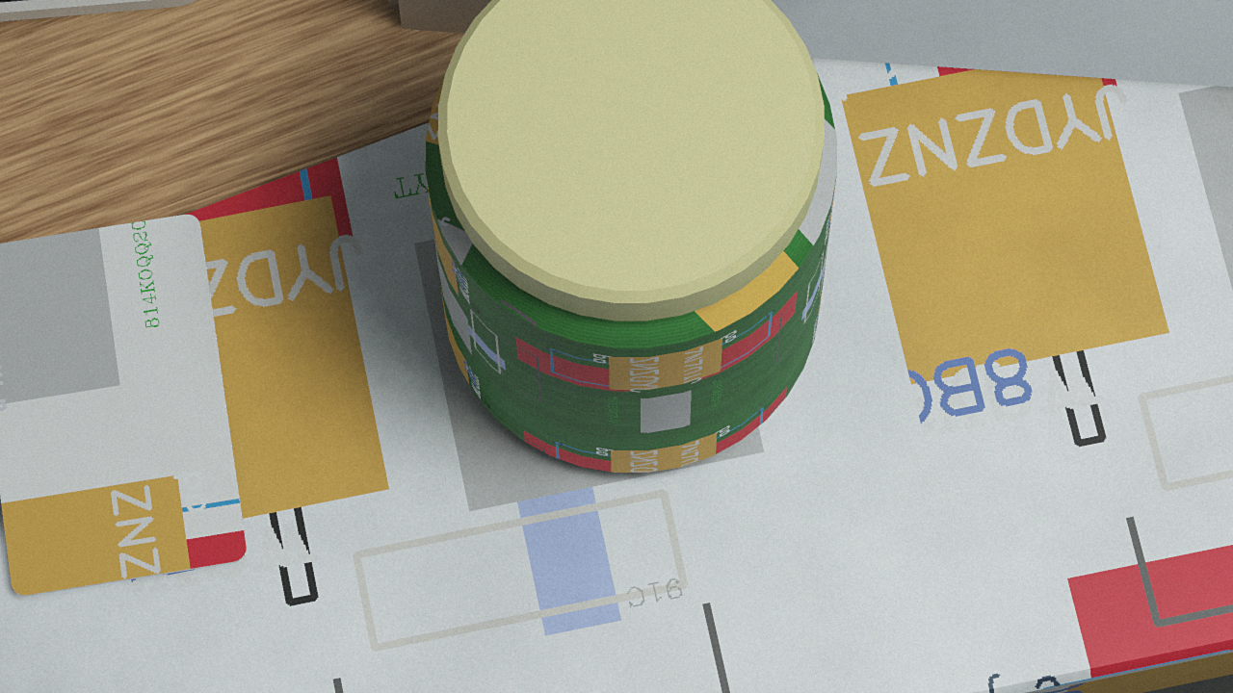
> What distance is the jar at x=631, y=221 from the camera at?
84.4 cm
> Camera distance of the card at x=113, y=409?
94.9 cm
> Along the viewing direction, how far away is the point at x=767, y=369?
90.6 cm
> Let me know the depth of the point at x=499, y=258.
84.6 cm
> Camera distance of the point at x=646, y=573?
93.8 cm
> What's the range from the camera to the point at x=1196, y=449?
94.7 cm
> Estimate depth: the point at x=751, y=36.
85.8 cm
